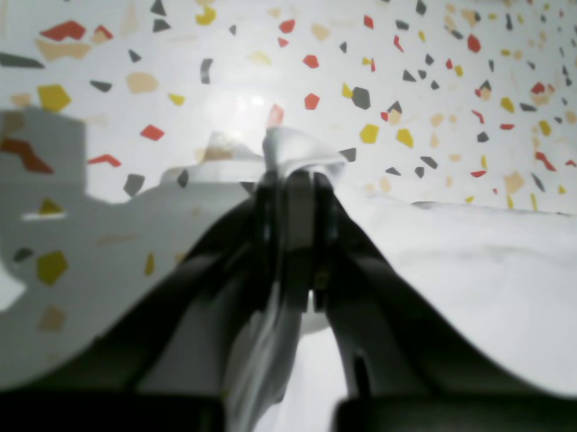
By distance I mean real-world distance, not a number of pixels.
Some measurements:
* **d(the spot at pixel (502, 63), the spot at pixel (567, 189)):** 11 cm
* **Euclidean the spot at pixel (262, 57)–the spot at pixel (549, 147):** 22 cm
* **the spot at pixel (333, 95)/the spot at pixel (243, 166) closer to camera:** The spot at pixel (243, 166)
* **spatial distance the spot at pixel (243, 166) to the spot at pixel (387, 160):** 9 cm
